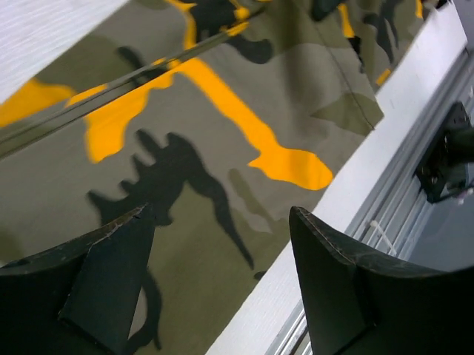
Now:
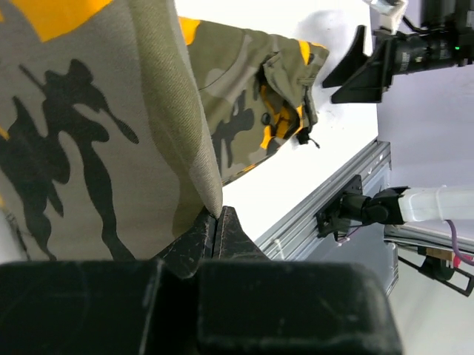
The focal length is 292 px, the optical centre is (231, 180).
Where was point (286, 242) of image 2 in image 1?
[387, 221]
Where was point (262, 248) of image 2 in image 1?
[358, 238]
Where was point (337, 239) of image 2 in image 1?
[456, 196]
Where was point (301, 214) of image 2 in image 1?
[394, 179]
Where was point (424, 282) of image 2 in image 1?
out of view
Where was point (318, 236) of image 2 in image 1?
[428, 199]
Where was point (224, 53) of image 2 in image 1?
out of view
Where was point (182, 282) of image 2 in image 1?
on the gripper
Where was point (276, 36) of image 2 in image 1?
out of view
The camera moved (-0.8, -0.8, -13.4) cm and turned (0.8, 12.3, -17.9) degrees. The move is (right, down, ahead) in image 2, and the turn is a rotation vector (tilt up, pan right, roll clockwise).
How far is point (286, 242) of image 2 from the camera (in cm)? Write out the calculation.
Match in image 1: (387, 221)
Lens distortion: small
Corrected for the turn = (387, 221) rotated by (-0.8, -12.3, 17.9) degrees = (296, 255)
Parallax in y = 255 - 242 = 13 px
Pixels from centre = 255 - 180 = 75 px
Depth = (focal length · move down - pixels from centre · move ahead) / parallax = (292 · (-0.8) - 75 · (-13.4)) / 13 = (-233.6 - (-1005)) / 13 = 771.4 / 13 = 59.3 cm
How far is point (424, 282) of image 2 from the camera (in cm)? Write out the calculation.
Match in image 1: out of view, so can't triangulate
Depth by eye ≈ 236.5 cm
